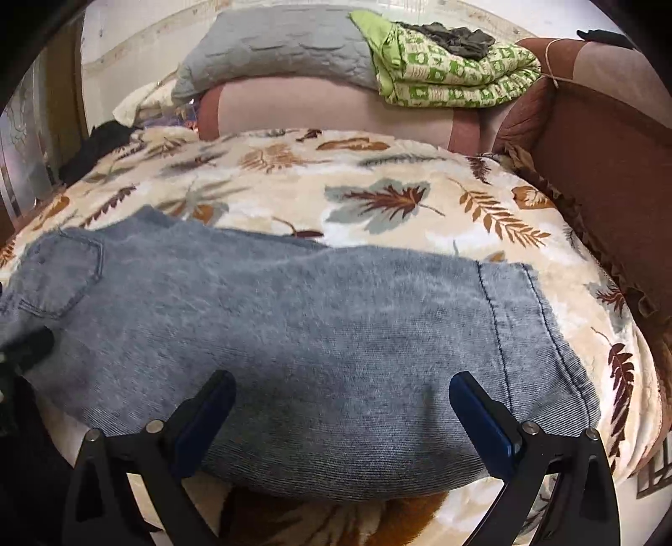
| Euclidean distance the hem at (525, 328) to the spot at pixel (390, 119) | 584 millimeters |
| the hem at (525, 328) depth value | 154 millimeters |
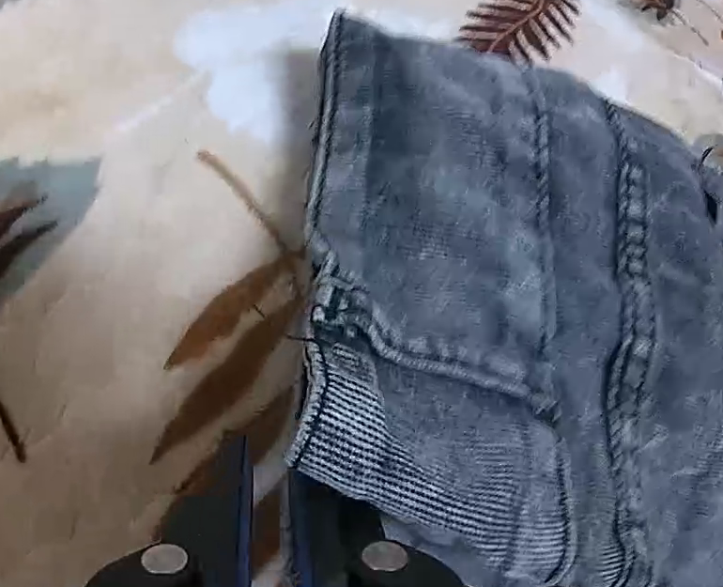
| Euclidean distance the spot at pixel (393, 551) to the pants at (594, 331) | 102 millimeters |
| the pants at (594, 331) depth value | 155 millimeters |
